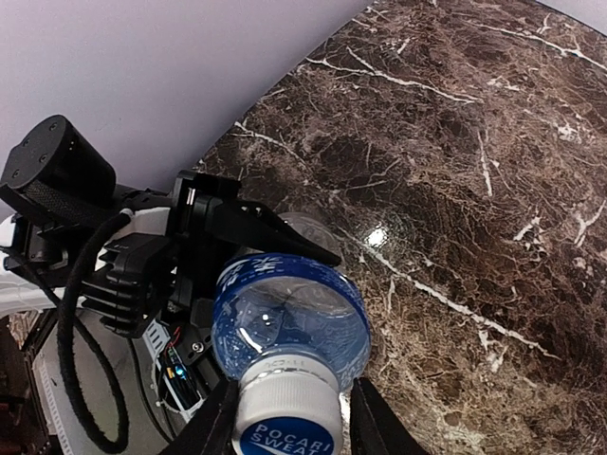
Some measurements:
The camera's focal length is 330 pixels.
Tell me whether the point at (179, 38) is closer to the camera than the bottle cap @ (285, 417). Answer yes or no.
No

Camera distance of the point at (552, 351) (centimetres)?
22.7 cm

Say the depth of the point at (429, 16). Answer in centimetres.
42.2 cm

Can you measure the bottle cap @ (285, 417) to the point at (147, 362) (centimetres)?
42.3 cm

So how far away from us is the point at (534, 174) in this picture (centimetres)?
28.8 cm

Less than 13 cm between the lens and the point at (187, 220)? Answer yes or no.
No

